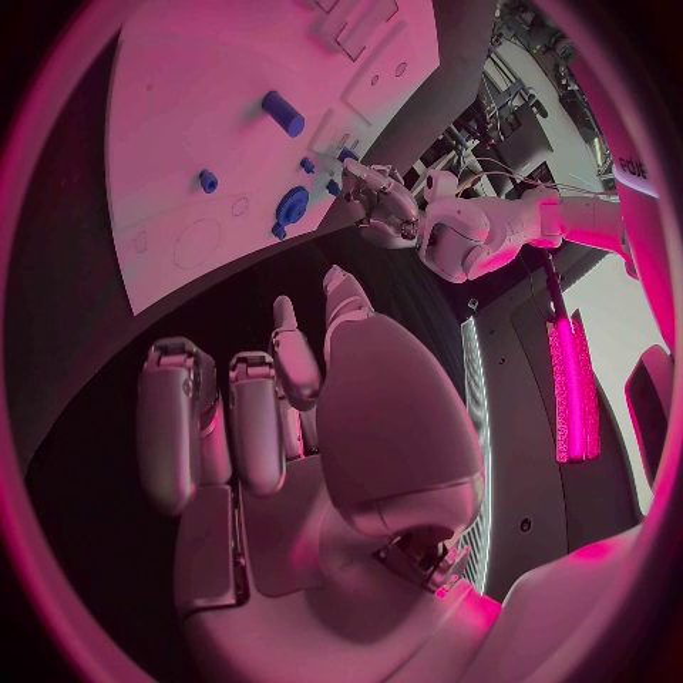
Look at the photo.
For this image, determine the depth of point <211, 174>. [mm] A rough figure will do. Answer: 109 mm
Depth estimate for point <207, 285>, please. [mm] A rough figure will do. Answer: 248 mm
Checking: how far is point <197, 241> from my camera right now? [mm] A rough figure will do. Answer: 169 mm
Distance of point <488, 312> from the lens? [mm] A rough figure will do. Answer: 2074 mm
